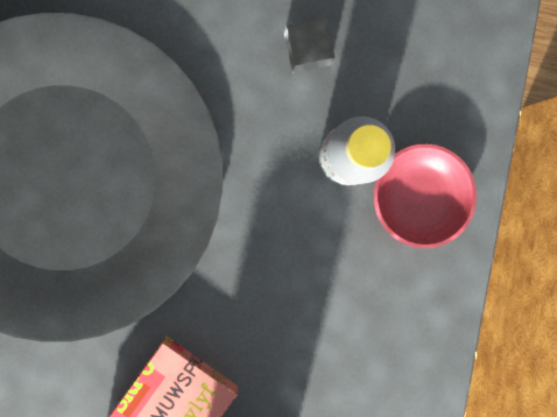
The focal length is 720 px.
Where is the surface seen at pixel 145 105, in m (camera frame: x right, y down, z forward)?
(-0.110, -0.085, 0.600)

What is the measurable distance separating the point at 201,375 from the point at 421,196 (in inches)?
9.30

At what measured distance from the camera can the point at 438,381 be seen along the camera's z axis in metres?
0.622

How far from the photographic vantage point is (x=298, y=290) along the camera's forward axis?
0.616 m

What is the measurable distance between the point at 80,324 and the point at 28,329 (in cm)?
4.2

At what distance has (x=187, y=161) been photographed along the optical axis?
23.54 inches

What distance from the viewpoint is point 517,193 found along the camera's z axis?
1.437 meters

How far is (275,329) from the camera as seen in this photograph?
2.019ft

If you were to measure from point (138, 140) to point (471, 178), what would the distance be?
0.916ft

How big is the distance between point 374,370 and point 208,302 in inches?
6.06

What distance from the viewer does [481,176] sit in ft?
2.038

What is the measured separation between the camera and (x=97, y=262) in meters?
0.604

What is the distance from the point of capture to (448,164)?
607 millimetres

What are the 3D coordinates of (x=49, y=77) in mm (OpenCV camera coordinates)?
(-189, -108, 598)

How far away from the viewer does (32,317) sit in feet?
1.940

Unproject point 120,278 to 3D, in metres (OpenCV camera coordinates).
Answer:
(-0.130, 0.058, 0.599)
